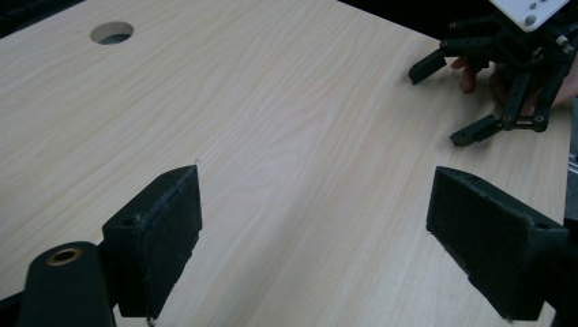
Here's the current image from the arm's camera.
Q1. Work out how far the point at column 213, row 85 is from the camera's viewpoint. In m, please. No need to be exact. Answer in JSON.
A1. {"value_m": 0.32}

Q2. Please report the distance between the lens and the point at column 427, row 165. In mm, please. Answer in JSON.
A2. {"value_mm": 283}

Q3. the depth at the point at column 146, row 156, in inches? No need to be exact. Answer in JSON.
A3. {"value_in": 11}

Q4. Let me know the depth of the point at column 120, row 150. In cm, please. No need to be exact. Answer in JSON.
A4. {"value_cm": 27}

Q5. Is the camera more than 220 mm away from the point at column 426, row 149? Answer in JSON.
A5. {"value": true}

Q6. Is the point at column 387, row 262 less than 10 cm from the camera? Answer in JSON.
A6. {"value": false}

